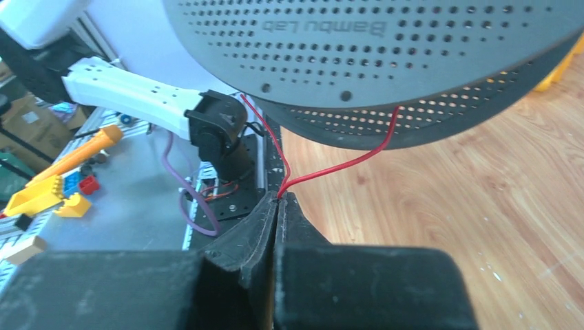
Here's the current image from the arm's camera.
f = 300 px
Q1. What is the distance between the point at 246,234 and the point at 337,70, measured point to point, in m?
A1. 0.061 metres.

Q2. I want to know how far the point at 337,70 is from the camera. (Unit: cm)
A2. 10.0 centimetres.

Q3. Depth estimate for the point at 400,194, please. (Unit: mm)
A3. 404 millimetres.

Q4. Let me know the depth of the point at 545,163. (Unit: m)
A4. 0.373 metres.

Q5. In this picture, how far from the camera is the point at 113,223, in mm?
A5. 534 millimetres.

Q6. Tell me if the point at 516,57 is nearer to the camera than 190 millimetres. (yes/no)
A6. Yes.

